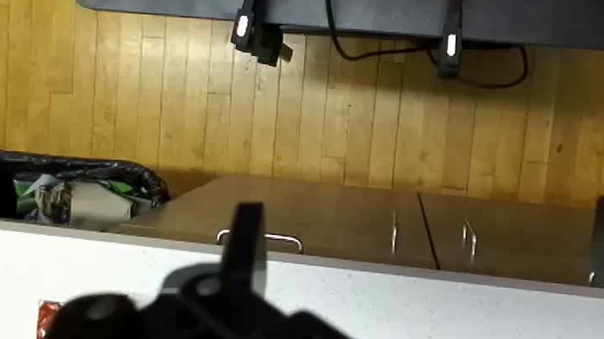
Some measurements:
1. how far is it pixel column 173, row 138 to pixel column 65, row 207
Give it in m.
Best guess: 0.446 metres.
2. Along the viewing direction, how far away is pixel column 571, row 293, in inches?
22.7 inches, roughly.
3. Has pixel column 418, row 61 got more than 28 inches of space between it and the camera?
yes
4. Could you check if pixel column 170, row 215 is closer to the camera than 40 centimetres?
no
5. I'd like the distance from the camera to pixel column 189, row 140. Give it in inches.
It's about 59.5 inches away.
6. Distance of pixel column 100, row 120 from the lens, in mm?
The camera is 1543 millimetres from pixel column 100, row 120.
